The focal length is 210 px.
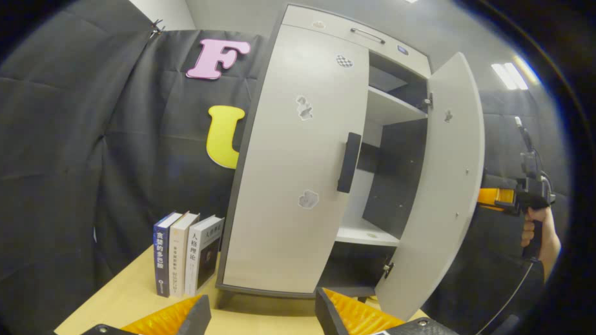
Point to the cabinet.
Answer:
(326,30)

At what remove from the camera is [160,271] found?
1.414 feet

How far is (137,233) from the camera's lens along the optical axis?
30.97 inches

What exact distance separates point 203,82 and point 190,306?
1073 mm

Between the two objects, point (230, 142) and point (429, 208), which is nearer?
point (429, 208)

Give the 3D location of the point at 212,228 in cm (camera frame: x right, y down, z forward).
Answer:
(-26.2, 21.1, 57.1)

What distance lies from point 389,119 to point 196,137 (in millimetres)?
836

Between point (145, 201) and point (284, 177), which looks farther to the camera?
point (145, 201)

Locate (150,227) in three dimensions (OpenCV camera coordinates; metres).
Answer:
(-0.747, 0.334, 0.813)

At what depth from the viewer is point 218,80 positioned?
0.913 meters

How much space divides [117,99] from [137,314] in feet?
3.624

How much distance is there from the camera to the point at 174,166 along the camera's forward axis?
85.4 centimetres

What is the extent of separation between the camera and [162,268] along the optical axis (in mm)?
434

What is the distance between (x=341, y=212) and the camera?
0.520m

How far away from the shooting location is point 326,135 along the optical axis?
494 millimetres

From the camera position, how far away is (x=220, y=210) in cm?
92.6

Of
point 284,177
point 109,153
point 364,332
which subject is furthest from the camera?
point 109,153

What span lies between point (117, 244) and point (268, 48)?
1.267 metres
